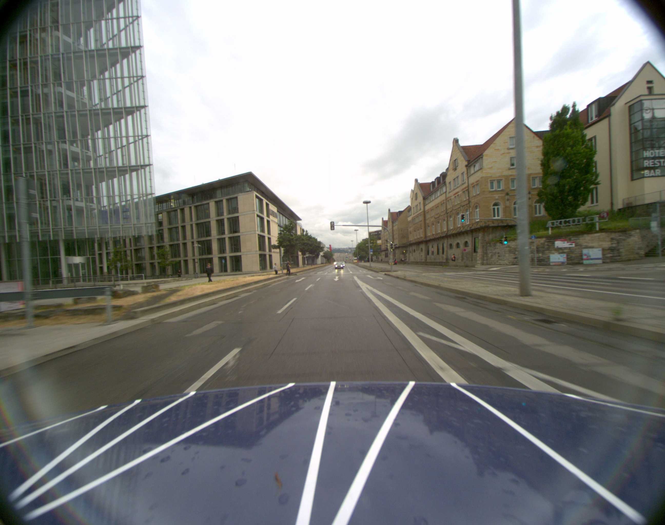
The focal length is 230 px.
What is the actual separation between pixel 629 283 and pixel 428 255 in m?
44.5

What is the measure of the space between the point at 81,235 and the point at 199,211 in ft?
61.5

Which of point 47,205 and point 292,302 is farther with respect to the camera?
point 47,205

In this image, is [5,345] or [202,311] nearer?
[5,345]

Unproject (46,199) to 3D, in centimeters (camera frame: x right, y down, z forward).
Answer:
(-3697, -839, 3008)

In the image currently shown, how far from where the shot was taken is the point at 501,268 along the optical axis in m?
25.3

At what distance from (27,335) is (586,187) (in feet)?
131

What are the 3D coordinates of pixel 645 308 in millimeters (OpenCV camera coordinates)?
(8905, 1236, 6672)

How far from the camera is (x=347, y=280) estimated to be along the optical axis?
19062 mm

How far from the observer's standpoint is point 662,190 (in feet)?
79.4

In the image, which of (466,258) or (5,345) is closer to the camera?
(5,345)

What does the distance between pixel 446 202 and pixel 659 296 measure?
40.6m

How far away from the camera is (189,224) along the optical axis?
48897 millimetres

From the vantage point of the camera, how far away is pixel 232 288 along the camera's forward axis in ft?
42.8

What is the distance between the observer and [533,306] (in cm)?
655

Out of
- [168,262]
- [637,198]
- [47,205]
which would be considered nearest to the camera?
[637,198]

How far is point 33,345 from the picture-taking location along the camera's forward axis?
493 centimetres

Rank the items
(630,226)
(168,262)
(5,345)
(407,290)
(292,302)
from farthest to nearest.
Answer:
(168,262), (630,226), (407,290), (292,302), (5,345)

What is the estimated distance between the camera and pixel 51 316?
6.89 meters

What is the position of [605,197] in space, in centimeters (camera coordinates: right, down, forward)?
(3146, -788, 2708)

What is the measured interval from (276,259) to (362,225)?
104 ft

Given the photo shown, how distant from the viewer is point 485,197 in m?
33.0

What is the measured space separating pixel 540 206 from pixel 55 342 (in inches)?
1813
